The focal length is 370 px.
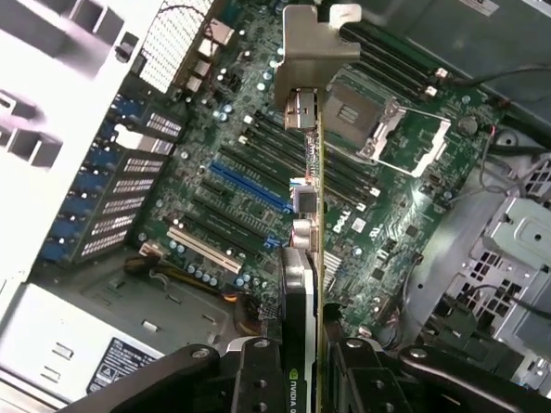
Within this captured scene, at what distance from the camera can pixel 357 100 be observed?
37.7 centimetres

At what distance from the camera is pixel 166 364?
0.308ft

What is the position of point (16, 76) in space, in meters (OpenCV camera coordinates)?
(-0.284, -0.142, 0.401)

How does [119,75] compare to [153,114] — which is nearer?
[119,75]

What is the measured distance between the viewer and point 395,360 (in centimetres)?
10.3

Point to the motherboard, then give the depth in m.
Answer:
(236, 167), 0.388 m

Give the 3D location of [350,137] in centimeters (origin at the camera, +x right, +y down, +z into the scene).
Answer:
(7.8, -7.1, 38.0)

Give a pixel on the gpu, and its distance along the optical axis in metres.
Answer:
[301, 278], 0.139 metres

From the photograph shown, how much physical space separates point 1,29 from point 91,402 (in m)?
0.376

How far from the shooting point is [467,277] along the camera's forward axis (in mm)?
395

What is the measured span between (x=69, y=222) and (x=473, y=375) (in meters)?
0.282

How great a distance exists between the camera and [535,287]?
12.36 inches

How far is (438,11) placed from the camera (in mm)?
306

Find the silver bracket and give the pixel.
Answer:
[305, 60]

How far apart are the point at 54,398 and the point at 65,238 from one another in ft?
0.378

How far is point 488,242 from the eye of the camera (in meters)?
0.328

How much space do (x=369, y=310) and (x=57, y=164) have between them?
1.064 feet

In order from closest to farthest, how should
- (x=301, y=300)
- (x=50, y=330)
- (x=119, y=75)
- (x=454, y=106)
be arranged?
(x=301, y=300), (x=119, y=75), (x=50, y=330), (x=454, y=106)

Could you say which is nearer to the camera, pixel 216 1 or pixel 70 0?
pixel 216 1

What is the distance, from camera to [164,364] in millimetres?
94
